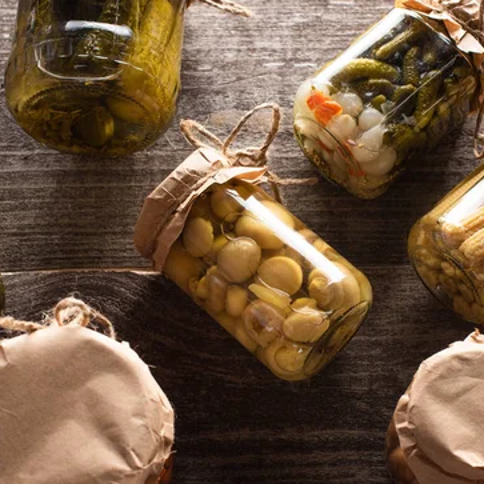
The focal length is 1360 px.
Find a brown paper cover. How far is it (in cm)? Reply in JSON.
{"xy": [64, 430], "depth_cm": 58.9}
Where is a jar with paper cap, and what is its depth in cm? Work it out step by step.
Position in the image: (252, 256)
Opposite edges: (183, 123), (332, 355)
Apparent size = √((332 - 183)² + (355 - 123)²) = 276 px
Actual size ≈ 13.7 cm
Depth = focal length × actual size / apparent size = 1360 × 13.7 / 276 = 67.5 cm
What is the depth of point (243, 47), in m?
0.768
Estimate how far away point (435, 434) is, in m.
0.618
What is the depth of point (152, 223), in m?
0.680
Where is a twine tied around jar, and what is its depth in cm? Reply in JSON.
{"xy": [55, 318], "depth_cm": 61.7}
